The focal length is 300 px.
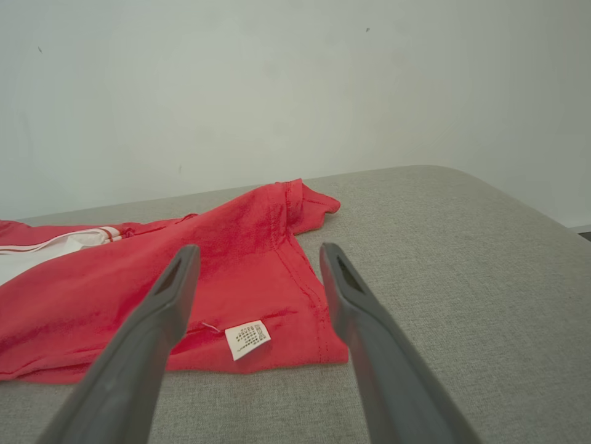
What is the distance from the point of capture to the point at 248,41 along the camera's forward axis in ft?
1.866

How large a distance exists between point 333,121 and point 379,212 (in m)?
0.345

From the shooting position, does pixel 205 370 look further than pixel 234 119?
No

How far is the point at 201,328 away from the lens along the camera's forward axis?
202 mm

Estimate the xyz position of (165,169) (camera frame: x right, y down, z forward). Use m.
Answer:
(-0.279, -0.114, 0.643)

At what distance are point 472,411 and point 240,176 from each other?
1.935ft

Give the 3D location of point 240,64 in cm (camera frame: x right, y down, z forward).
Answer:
(-10.3, -29.4, 58.3)

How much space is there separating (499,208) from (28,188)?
848 mm

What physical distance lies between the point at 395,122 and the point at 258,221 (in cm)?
49.1

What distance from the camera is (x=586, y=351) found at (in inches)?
7.73

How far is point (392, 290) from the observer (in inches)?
9.72

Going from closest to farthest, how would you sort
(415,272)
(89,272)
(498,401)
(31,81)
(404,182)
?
(498,401) → (89,272) → (415,272) → (404,182) → (31,81)

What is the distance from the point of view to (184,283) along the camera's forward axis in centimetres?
8.7

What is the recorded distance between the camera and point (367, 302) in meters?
0.083

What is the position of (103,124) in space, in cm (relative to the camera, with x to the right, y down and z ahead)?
(-38.2, -19.5, 58.8)

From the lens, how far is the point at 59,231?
1.080ft

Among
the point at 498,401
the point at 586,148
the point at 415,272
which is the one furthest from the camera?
the point at 586,148

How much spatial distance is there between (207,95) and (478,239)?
1.719 feet

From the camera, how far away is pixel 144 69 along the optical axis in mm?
563

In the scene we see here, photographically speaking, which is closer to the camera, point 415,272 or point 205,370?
point 205,370

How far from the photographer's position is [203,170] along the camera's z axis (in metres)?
0.657

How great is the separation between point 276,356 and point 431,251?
0.604ft

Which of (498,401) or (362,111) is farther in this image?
(362,111)
